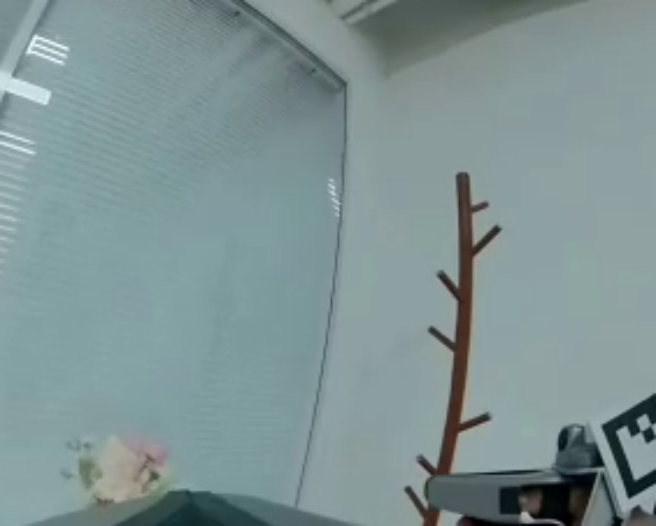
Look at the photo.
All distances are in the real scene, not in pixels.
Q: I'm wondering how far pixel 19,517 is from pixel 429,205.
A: 1.542 meters
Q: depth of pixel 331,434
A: 1.115 meters
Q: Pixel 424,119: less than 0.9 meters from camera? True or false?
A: false
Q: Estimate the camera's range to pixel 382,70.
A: 1.784 meters
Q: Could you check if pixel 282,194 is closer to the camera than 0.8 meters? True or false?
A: false
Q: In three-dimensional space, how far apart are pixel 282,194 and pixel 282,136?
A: 0.203 meters
